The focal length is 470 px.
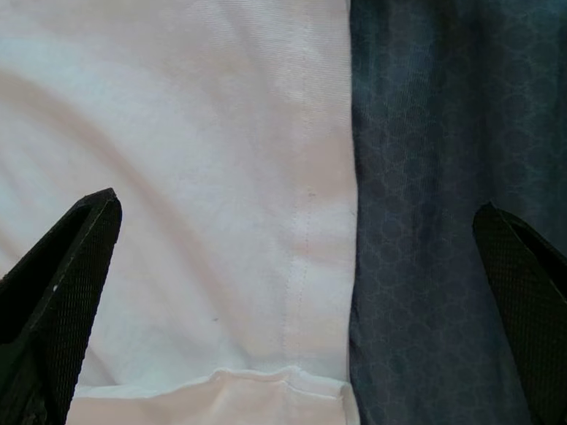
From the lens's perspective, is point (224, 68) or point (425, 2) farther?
point (224, 68)

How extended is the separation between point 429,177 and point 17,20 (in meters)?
0.225

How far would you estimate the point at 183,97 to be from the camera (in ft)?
0.684

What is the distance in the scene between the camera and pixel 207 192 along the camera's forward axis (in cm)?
20.6

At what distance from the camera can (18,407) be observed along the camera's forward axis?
0.223ft

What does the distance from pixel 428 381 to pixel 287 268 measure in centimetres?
6.8

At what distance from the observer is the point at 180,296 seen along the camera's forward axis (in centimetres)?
21.6

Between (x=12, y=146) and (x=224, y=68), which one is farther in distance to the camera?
(x=12, y=146)

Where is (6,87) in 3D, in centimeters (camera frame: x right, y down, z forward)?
(-15.0, -6.8, 24.7)

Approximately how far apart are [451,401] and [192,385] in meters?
0.105

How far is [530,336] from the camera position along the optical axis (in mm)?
97

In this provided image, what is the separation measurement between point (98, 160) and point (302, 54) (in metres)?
0.117

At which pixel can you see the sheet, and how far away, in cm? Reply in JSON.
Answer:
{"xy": [518, 109], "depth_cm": 14.4}

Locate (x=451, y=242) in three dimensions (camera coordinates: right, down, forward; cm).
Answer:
(5.9, 1.0, 16.9)

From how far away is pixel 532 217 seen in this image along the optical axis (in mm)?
153

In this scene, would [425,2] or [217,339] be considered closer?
[425,2]

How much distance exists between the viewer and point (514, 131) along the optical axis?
0.147 m

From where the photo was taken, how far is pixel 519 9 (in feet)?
0.460
